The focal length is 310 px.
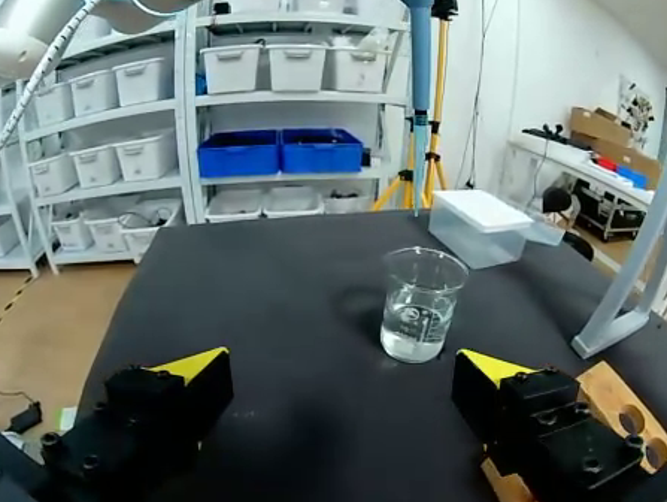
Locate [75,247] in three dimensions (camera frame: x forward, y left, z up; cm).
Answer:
(156.2, 170.8, 1.0)

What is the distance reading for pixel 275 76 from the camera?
129.9cm

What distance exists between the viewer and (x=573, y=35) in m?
1.889

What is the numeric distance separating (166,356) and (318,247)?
25.0 cm

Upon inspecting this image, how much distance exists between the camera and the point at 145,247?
148.1cm

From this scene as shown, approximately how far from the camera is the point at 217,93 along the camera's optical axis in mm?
1325

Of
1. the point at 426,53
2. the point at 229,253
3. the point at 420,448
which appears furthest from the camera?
the point at 229,253

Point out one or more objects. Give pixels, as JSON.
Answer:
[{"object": "wooden rack", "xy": [615, 404]}]

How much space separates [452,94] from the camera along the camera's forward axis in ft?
6.717

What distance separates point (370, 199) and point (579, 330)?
1901mm

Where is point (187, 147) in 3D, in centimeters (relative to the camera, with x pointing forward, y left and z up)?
(142.0, 74.8, 52.1)

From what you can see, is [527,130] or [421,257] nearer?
[421,257]

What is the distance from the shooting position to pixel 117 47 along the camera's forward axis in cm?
121.1

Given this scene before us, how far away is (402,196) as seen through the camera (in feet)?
5.750

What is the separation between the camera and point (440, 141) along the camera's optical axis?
7.257 ft

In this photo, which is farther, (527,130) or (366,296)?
(527,130)

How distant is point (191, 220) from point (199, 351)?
153.9 centimetres

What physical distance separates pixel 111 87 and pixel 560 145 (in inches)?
108.52
